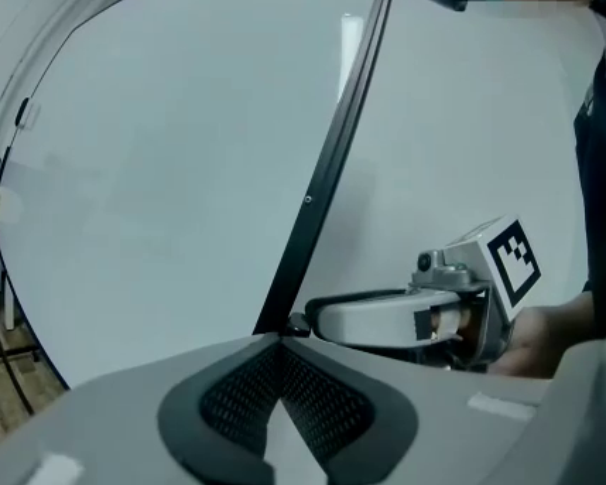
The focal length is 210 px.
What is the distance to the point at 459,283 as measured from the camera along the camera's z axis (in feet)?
0.509

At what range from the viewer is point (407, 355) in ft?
0.513

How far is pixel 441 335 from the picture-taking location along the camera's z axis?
150mm

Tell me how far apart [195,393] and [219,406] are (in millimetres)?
13

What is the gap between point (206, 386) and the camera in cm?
6.1

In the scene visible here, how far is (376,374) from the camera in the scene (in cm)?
7.7

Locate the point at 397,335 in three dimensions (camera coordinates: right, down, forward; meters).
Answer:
(0.071, 0.069, 0.148)

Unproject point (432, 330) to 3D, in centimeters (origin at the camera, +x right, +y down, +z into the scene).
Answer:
(10.1, 6.8, 14.9)

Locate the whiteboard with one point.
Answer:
(165, 159)

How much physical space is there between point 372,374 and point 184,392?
0.228 feet

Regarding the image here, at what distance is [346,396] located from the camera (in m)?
0.066

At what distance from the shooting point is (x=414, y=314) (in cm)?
14.8

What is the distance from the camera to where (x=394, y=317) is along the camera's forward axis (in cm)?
14.8
